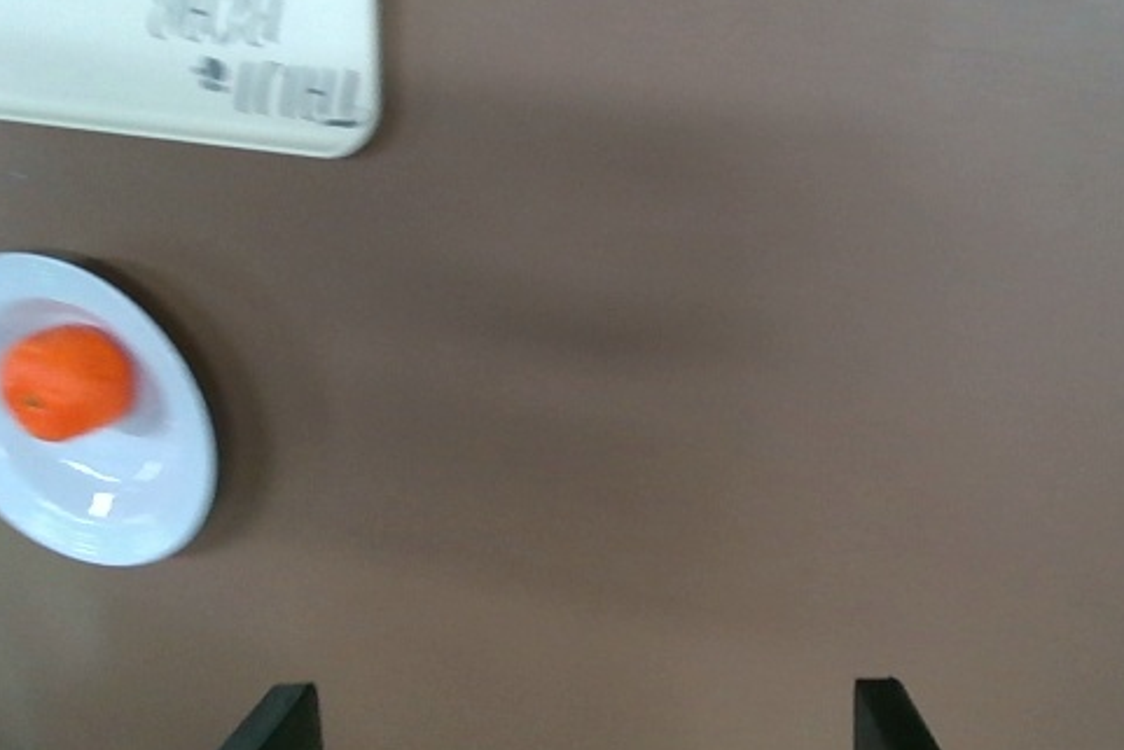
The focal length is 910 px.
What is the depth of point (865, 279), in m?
0.462
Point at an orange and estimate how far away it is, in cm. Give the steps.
Pixel: (66, 379)
Opposite edges: (48, 331), (86, 431)
Size in the image = √((86 − 48)² + (431 − 331)²) = 107 px
Physical size ≈ 6.6 cm
Depth = focal length × physical size / size in the image = 910 × 6.6 / 107 = 56.1 cm
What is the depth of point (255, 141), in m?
0.519
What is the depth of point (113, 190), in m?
0.557
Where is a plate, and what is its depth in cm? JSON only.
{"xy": [122, 491], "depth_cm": 61.8}
